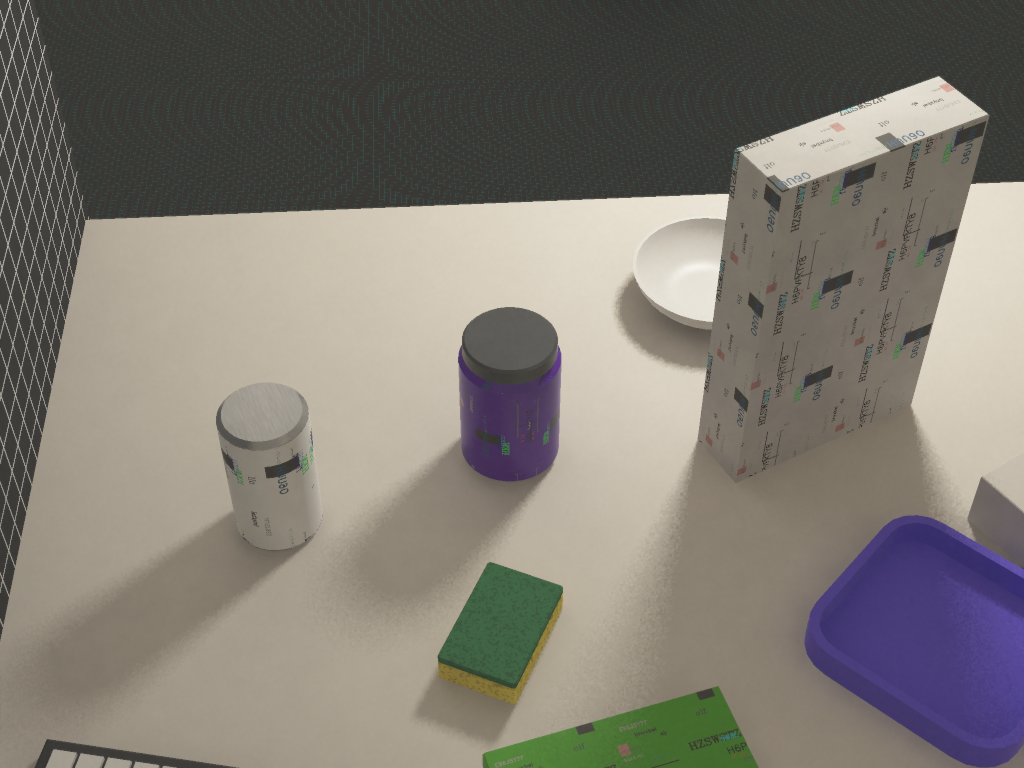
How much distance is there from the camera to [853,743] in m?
1.04

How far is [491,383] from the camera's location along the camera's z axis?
44.49 inches

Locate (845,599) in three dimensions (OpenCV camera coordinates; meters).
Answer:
(0.244, 0.158, 1.123)

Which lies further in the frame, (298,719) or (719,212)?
(719,212)

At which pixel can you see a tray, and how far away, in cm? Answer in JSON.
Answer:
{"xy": [930, 638], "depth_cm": 109.9}

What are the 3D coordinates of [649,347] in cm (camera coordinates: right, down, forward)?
(11.8, -3.1, 131.2)

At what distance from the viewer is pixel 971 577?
1137mm

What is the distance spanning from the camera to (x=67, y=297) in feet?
4.42

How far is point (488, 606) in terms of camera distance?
1090mm

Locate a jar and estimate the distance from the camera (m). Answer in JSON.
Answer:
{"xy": [509, 393], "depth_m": 1.128}

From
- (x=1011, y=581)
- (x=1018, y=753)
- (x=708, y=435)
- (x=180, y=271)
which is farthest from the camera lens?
(x=180, y=271)

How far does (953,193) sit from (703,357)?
28.2cm

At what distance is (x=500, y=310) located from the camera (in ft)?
3.81

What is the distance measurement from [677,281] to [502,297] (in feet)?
0.52

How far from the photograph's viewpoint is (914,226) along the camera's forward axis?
1098 mm

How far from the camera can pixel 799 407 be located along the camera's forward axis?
3.867ft

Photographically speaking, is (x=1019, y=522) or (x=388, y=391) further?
(x=388, y=391)

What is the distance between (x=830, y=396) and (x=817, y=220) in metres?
0.20

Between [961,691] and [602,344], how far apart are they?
0.42 m
